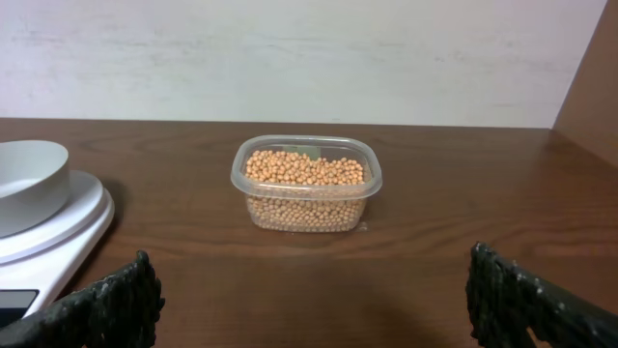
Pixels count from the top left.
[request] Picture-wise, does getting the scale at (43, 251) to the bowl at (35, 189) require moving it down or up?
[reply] up
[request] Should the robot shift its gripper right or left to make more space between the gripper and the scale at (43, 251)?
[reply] right
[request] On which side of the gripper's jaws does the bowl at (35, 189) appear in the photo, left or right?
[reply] left
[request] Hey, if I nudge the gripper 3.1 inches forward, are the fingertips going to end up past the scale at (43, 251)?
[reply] No.
